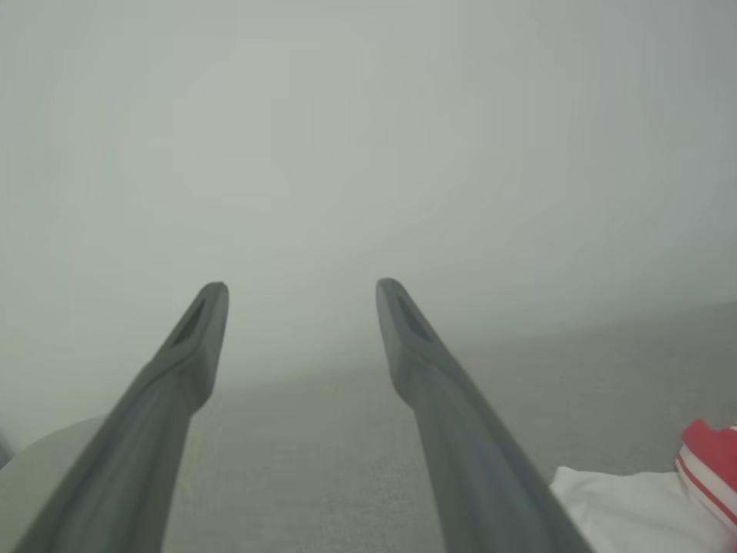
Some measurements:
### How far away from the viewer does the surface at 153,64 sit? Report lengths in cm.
About 46.0 centimetres

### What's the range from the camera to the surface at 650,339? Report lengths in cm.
About 46.2 centimetres

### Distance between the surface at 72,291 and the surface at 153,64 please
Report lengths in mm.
About 370 millimetres

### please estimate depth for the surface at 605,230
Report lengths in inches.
About 25.7 inches

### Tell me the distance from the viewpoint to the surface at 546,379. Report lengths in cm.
About 41.2 centimetres

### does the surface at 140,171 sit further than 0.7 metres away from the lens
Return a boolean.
False

